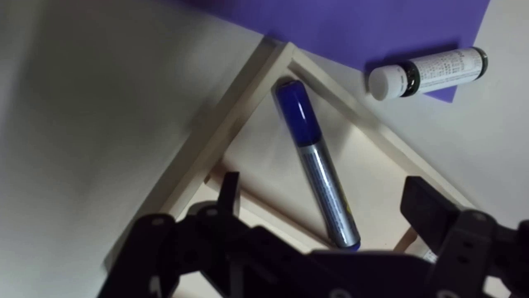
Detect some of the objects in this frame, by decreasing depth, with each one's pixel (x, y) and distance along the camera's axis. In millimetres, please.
- purple paper sheet: [364, 35]; 202 mm
- small white-capped bottle: [427, 73]; 193 mm
- wooden tray: [245, 133]; 192 mm
- blue silver marker: [293, 99]; 182 mm

